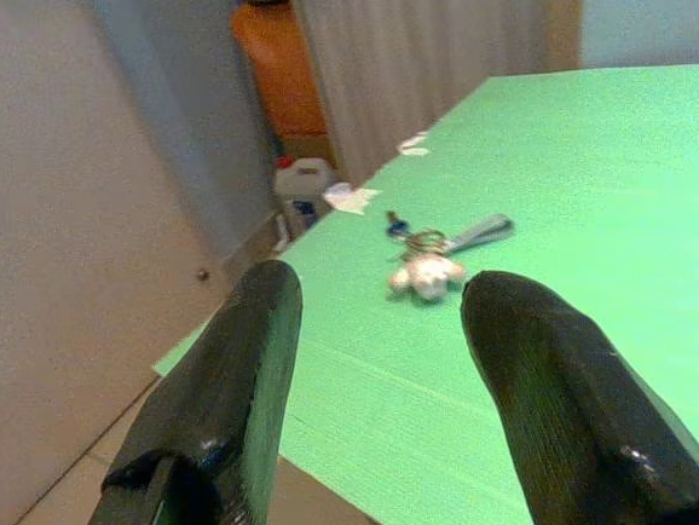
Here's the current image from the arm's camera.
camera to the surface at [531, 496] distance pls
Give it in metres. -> In camera coordinates, the surface at [531, 496] has a depth of 0.077 m.
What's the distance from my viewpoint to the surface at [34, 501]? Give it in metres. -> The surface at [34, 501] appears at a camera distance of 0.893 m.
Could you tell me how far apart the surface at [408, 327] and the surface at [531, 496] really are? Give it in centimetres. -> The straight-line distance between the surface at [408, 327] and the surface at [531, 496] is 25.5 cm.
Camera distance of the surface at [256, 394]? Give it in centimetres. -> From where the picture was taken, the surface at [256, 394] is about 6.5 cm away.
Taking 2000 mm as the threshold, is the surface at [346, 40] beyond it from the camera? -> No.
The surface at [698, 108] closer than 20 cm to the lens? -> No.
